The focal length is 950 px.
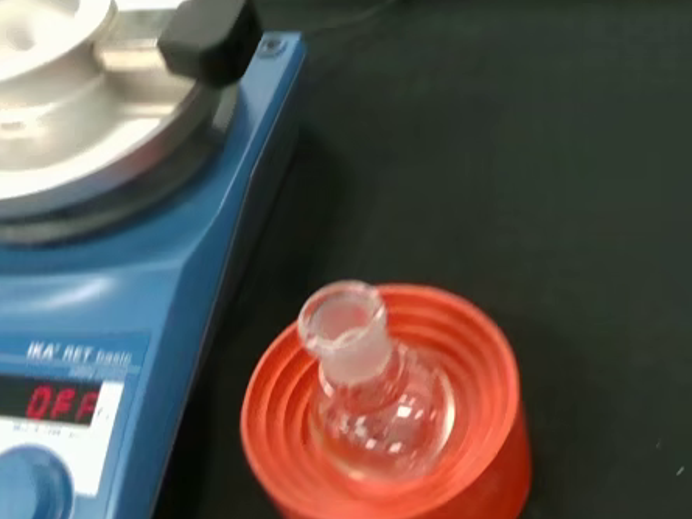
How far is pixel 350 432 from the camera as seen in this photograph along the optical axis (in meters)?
0.311

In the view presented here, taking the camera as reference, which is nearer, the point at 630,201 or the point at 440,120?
the point at 630,201

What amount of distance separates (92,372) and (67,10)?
152mm

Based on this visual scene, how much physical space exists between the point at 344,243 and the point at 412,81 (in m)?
0.113

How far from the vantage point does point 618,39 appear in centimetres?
48.2

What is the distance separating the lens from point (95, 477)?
1.077 feet

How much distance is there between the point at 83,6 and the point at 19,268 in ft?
0.345

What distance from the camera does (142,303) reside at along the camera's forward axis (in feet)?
1.148

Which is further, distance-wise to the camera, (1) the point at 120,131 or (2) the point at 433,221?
(2) the point at 433,221

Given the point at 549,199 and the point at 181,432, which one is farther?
the point at 549,199

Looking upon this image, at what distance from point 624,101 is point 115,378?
10.54 inches

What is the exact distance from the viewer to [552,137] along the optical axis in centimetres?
44.5

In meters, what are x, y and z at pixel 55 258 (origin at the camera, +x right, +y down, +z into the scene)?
(-0.112, 0.000, 0.376)

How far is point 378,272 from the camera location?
413mm

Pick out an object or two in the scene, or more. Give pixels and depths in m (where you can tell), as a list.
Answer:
- blue hotplate stirrer [48,261]: 0.374 m
- red ribbed ring stand [389,501]
- small clear round-bottom flask [370,398]

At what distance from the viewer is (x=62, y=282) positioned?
1.192 ft

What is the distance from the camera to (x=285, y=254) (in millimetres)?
433

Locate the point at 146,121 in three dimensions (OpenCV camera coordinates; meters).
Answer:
(-0.076, -0.053, 0.372)
